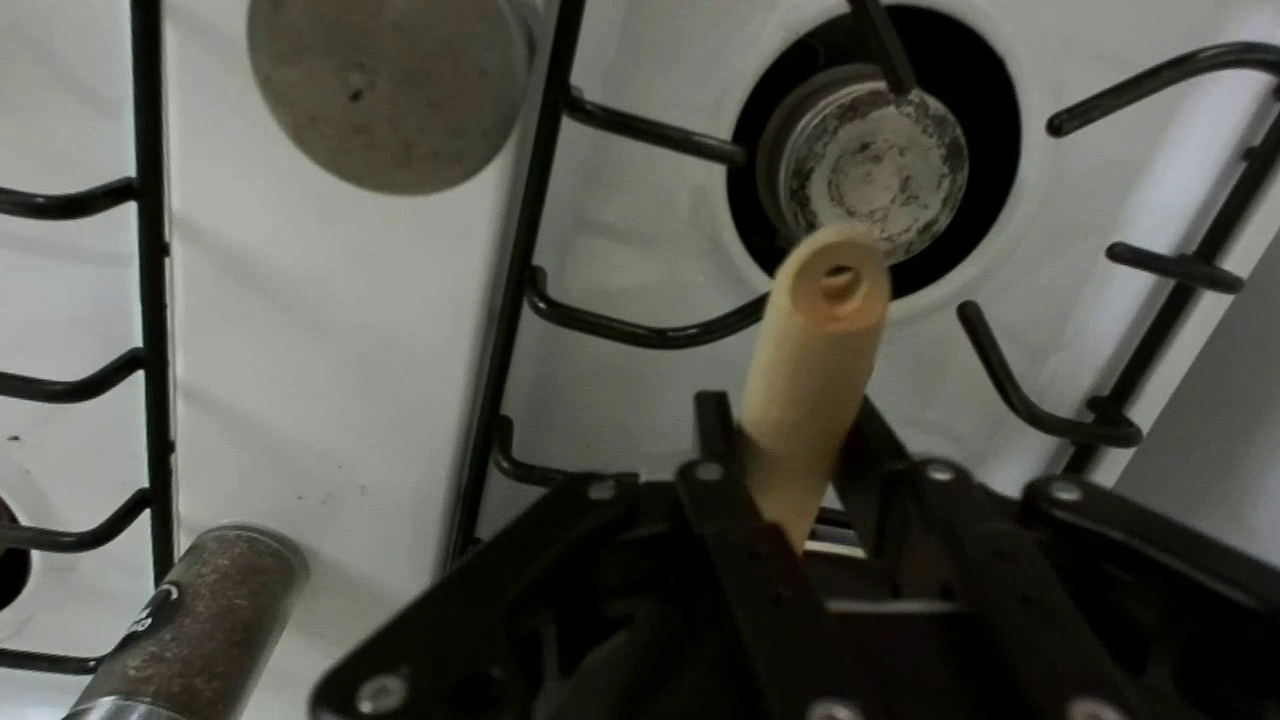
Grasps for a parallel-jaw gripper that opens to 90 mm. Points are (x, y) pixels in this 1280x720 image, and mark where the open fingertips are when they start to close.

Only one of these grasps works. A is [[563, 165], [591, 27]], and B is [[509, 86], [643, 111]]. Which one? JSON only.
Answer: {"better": "A", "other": "finger_hits_object"}

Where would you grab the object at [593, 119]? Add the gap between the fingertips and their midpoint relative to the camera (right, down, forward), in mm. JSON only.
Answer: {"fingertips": [[637, 167], [663, 70]], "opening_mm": 29, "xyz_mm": [1, -73, 219]}

